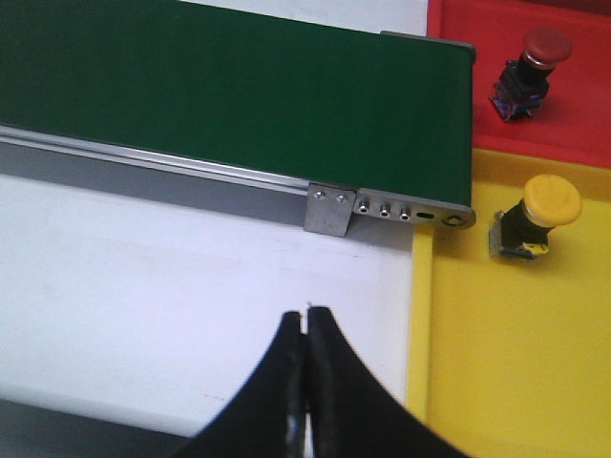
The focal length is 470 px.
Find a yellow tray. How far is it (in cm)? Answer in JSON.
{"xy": [510, 374], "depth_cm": 33.0}
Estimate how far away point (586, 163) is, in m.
0.38
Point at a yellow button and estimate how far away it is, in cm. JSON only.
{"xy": [552, 200], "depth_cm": 31.3}
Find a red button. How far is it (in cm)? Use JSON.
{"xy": [548, 45], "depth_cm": 37.7}
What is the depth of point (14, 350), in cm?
32.2
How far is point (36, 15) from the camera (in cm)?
37.3
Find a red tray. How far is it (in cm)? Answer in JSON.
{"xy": [569, 129], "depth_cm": 43.7}
